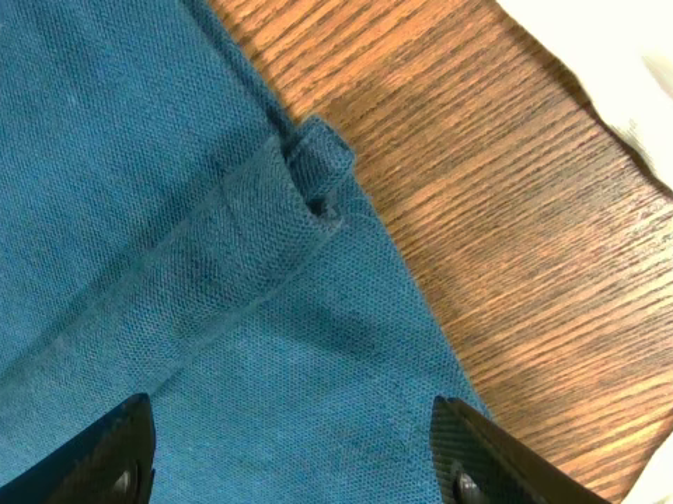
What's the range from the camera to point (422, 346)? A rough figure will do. 12 centimeters
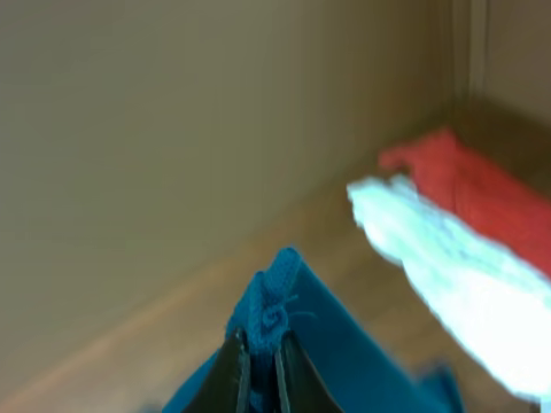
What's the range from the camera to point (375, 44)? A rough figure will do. 61 centimeters
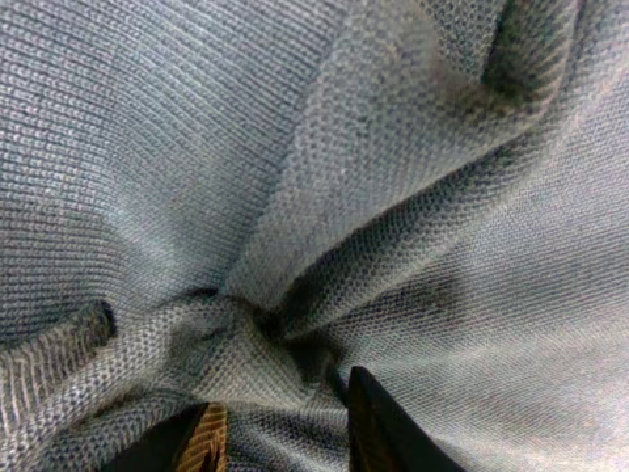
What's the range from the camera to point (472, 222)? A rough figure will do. 9 centimeters
